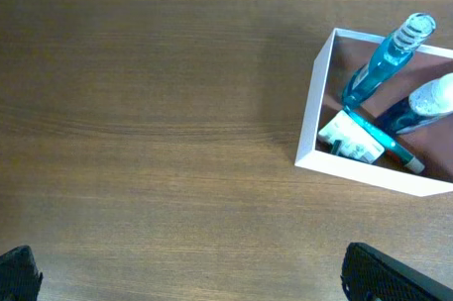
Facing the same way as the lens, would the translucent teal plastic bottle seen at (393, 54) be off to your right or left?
right

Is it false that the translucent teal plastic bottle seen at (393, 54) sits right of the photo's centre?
no

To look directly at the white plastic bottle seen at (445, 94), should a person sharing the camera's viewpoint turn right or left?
right

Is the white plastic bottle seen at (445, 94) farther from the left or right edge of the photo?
left

